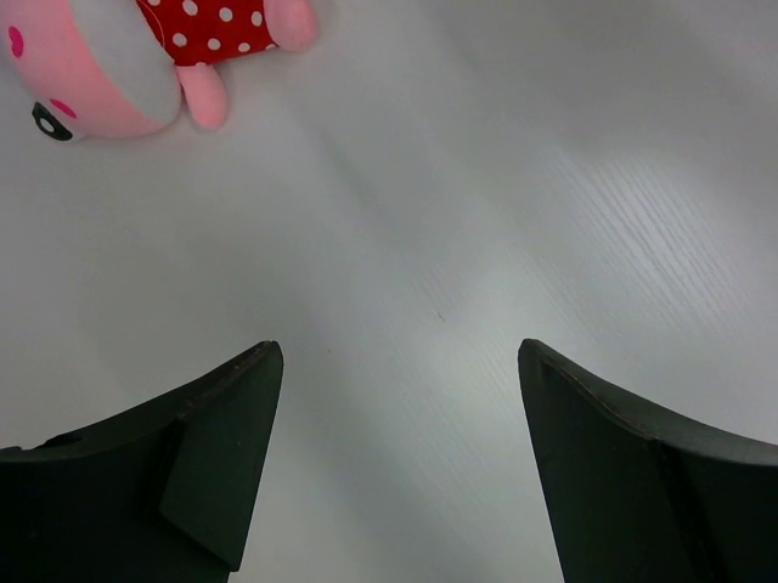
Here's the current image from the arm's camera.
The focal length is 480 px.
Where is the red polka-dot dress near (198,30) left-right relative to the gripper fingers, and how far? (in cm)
12.2 cm to the left

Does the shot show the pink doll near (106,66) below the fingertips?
no

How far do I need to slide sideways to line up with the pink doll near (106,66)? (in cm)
16.6 cm to the left

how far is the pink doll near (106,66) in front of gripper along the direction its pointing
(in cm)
18.5 cm

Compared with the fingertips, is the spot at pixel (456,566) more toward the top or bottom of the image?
bottom

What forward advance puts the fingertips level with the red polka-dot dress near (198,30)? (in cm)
22.1 cm

